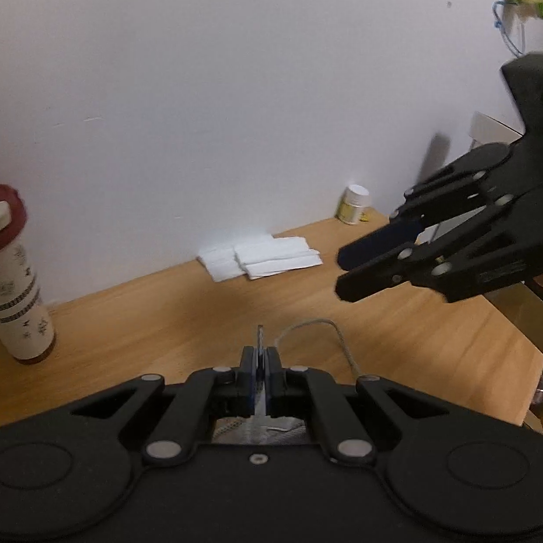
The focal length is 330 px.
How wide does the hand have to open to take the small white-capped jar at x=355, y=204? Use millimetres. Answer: 53
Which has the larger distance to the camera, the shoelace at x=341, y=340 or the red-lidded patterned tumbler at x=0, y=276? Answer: shoelace
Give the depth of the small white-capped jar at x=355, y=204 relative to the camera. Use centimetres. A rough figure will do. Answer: 59
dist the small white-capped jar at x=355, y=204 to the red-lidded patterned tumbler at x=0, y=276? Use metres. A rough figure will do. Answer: 0.56
